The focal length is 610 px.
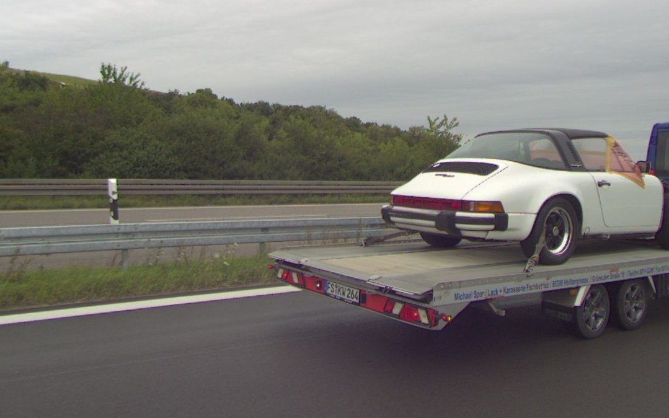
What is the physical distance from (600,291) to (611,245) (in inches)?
33.9

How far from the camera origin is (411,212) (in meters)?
4.68

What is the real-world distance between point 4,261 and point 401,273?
4.48 meters

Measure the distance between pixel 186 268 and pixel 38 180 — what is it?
1672cm

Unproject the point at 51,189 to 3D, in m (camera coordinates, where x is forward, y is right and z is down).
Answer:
(19.47, -9.29, -0.61)

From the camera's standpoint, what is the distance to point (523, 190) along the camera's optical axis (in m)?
5.50

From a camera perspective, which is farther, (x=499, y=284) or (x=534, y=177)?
(x=534, y=177)

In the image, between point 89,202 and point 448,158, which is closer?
point 448,158

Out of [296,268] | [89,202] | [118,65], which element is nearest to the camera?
[296,268]

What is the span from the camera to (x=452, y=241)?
500 centimetres

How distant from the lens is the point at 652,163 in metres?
8.41

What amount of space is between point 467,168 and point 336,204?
138cm

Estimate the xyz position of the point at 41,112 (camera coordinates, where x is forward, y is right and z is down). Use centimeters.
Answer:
(2796, -1393, -437)

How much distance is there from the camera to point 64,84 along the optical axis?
27.9 metres

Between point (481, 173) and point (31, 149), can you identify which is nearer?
point (481, 173)

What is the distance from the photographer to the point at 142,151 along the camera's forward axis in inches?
946

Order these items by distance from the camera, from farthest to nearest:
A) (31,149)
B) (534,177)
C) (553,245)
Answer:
(31,149)
(553,245)
(534,177)

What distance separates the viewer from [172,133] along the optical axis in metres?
26.3

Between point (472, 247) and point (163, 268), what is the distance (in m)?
3.17

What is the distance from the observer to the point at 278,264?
502cm

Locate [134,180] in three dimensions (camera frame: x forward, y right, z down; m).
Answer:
(21.17, -7.09, -0.95)

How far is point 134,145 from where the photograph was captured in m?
24.2

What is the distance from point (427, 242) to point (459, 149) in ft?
2.85
